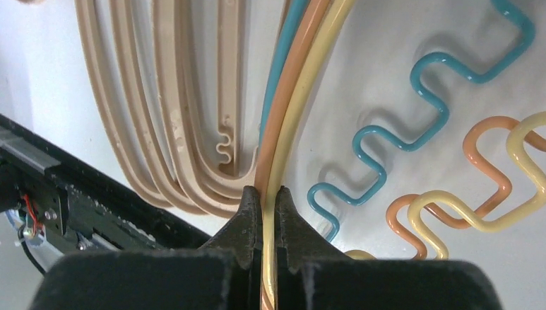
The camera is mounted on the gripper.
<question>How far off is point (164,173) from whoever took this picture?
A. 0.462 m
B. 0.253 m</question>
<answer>B</answer>
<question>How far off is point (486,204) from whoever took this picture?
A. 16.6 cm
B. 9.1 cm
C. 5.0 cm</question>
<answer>A</answer>
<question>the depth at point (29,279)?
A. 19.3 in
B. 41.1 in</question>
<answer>A</answer>
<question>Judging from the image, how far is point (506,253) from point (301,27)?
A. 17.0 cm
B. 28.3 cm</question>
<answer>A</answer>
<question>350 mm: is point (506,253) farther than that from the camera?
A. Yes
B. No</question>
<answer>B</answer>
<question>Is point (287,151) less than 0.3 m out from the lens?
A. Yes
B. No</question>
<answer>A</answer>
